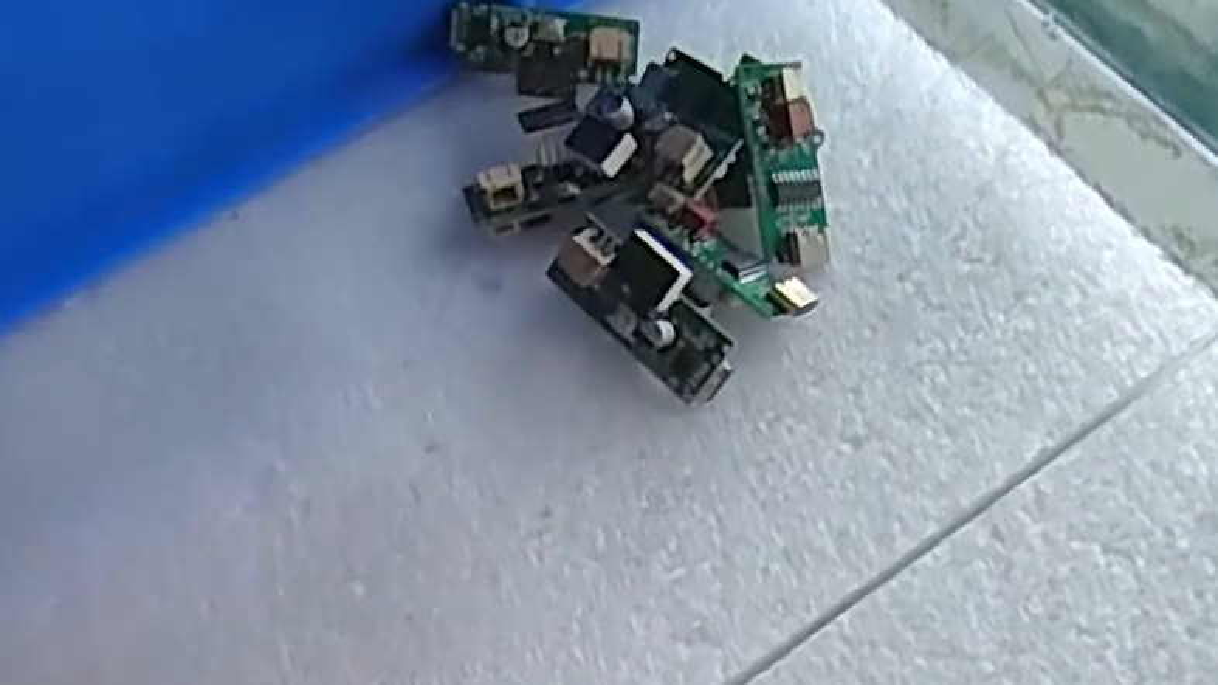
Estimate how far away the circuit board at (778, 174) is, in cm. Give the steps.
Opposite edges: (767, 63), (806, 269)
True size ≈ 3.9 cm
Size in pixels = √((806 − 767)² + (269 − 63)²) = 210 px
Focal length ≈ 1200 px
Depth = focal length × true size ÷ size in pixels = 1200 × 3.9 ÷ 210 = 22.3 cm
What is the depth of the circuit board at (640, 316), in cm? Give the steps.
Opposite edges: (572, 231), (730, 376)
True size ≈ 3.8 cm
Size in pixels = √((730 − 572)² + (376 − 231)²) = 214 px
Depth = focal length × true size ÷ size in pixels = 1200 × 3.8 ÷ 214 = 21.3 cm
